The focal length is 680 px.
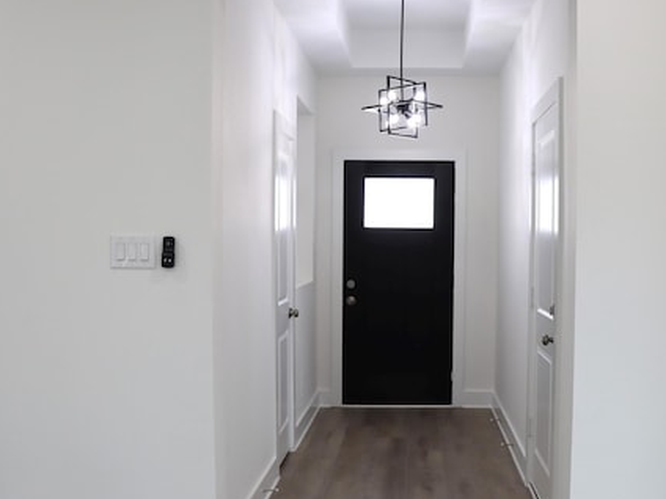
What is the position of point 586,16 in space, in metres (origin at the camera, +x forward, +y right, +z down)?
(2.18, 0.82, -0.76)

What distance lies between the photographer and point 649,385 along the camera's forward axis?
219cm

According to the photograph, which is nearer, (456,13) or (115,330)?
(115,330)

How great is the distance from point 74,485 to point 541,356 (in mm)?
2138

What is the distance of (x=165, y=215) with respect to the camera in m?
2.36

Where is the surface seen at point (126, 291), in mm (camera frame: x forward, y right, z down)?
(2396, -696, 143)

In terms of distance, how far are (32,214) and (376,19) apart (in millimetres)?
2935

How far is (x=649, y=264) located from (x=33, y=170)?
2090 millimetres

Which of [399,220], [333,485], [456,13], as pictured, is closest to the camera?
[333,485]

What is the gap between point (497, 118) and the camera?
517 cm

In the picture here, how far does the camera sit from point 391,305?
5.24 meters

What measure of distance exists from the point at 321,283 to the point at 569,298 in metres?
3.17

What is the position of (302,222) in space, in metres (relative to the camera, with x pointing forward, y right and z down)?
(5.16, -0.22, -0.20)

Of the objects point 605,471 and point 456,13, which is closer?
point 605,471

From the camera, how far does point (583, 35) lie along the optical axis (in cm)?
218

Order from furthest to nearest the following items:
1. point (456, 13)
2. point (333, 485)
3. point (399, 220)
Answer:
point (399, 220)
point (456, 13)
point (333, 485)

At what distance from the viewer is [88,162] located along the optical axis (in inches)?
94.4

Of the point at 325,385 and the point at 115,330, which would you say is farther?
the point at 325,385

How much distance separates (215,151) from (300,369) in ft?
8.21

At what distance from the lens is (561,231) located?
2656mm

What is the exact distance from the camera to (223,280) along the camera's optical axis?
2683 millimetres

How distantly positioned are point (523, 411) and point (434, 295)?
5.20 feet

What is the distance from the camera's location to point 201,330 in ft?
7.75
